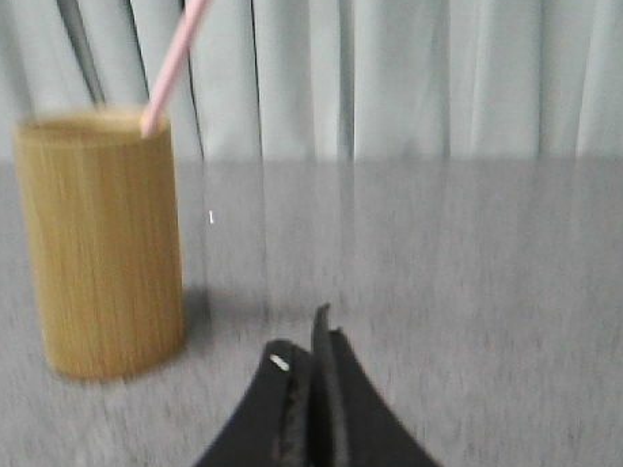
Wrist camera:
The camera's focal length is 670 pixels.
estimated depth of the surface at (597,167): 28.9 inches
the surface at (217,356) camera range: 15.2 inches
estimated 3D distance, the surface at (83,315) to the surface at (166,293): 1.8 inches
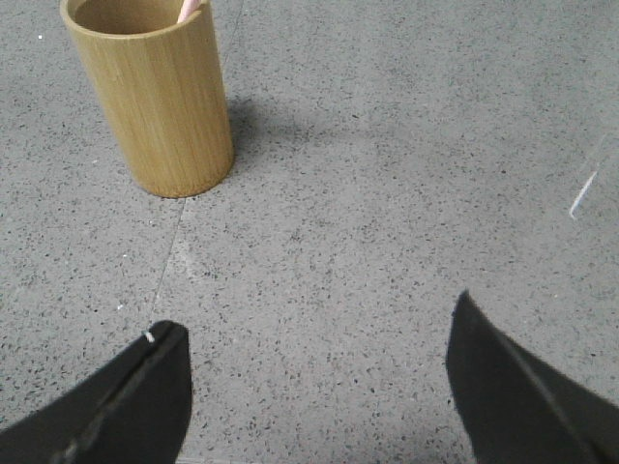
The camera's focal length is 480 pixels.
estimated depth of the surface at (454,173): 14.4 inches
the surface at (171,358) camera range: 4.0 inches
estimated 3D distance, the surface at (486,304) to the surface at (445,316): 1.1 inches
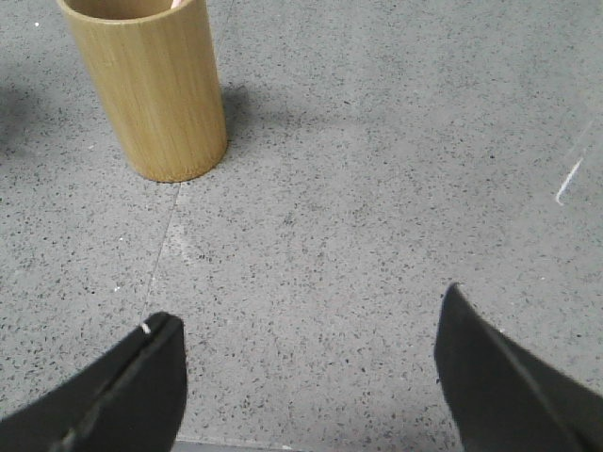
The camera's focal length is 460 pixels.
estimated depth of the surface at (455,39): 17.9 inches
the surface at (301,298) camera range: 11.5 inches
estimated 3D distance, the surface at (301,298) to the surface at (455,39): 12.4 inches
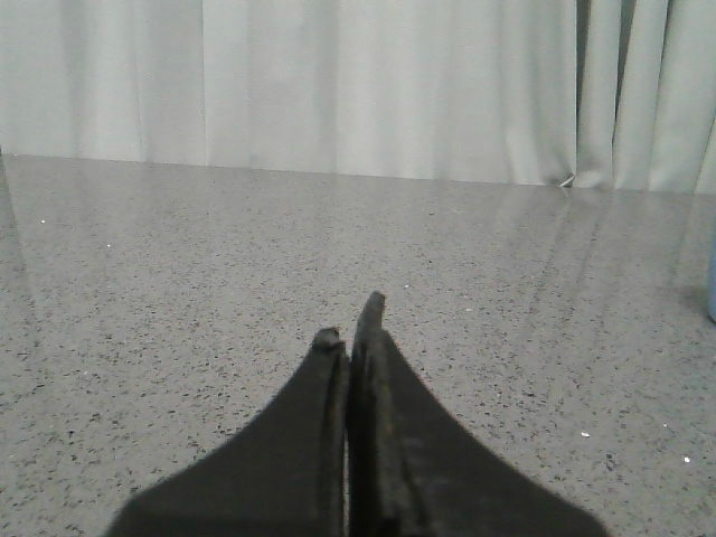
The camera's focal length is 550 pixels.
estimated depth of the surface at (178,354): 12.3 inches
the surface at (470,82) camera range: 29.3 inches
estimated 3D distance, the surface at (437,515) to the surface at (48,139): 33.7 inches
